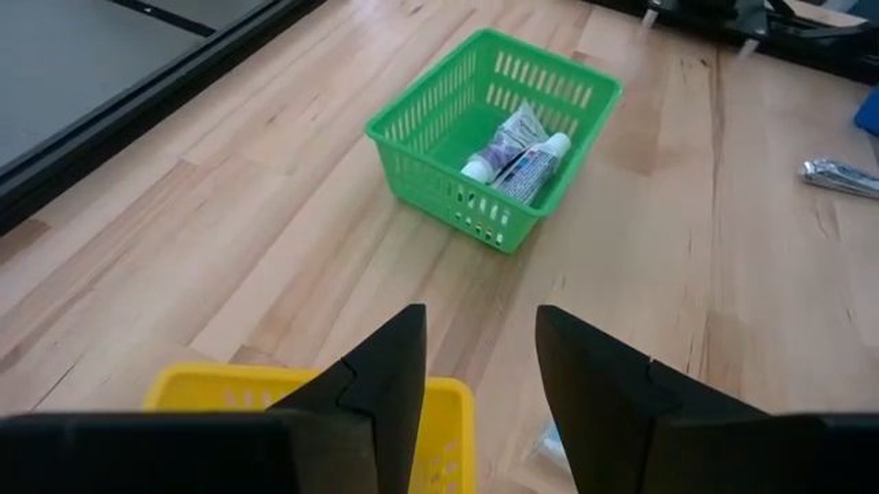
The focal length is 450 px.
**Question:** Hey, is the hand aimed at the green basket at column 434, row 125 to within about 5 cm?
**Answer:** yes

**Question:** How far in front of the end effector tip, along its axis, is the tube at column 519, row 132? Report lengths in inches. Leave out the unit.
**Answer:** 8.9

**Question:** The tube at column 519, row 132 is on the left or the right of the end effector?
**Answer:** right

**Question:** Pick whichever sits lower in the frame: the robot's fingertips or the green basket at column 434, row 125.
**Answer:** the robot's fingertips

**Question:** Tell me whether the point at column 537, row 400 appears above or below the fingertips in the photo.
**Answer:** below

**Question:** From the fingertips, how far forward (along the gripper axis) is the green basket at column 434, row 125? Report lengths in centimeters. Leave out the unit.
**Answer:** 22.1

